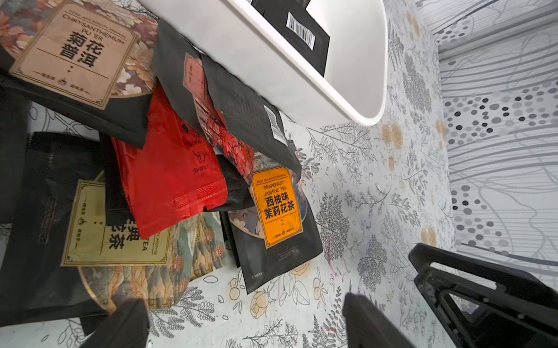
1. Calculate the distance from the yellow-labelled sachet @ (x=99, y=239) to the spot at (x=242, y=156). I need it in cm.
8.7 centimetres.
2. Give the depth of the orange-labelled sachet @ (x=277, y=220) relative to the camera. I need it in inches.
8.1 inches.
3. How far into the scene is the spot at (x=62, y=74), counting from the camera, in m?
0.108 metres.
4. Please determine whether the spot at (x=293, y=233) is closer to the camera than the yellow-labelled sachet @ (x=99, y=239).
No.
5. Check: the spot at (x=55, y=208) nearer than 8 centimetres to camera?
No.
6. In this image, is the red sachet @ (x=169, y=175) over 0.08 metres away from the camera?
Yes.
